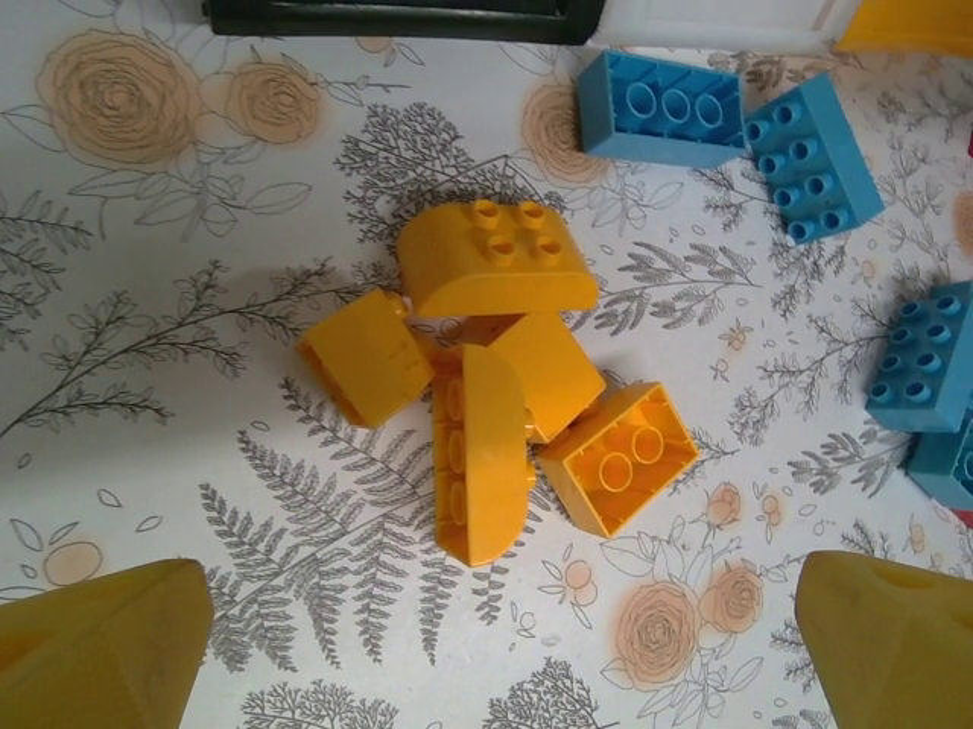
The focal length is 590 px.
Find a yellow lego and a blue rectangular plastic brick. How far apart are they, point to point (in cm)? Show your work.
Yellow lego: at (475, 258), depth: about 17.6 cm
Blue rectangular plastic brick: at (663, 113), depth: about 21.7 cm
Gap in the image plane: about 9.2 cm
Depth gap = 21.7 - 17.6 = 4.1 cm
Total distance = sqrt(gap in the image plane^2 + depth gap^2) = sqrt(9.2^2 + 4.1^2) = 10.1 cm
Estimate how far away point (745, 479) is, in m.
0.249
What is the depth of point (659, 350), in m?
0.236
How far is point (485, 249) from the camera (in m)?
0.176
